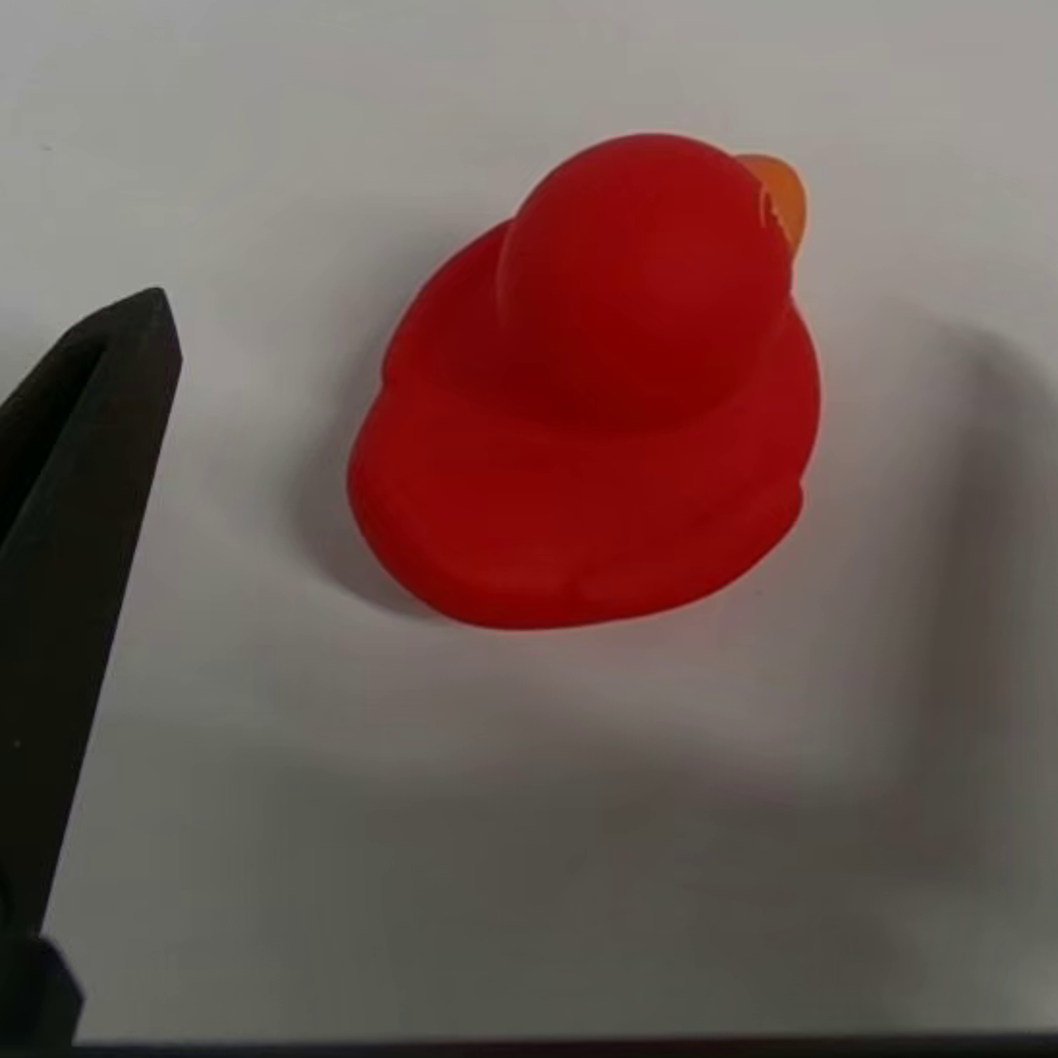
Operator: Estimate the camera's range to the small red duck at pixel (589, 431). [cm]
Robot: 12.0 centimetres.
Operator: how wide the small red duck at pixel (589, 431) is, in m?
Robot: 0.045 metres.
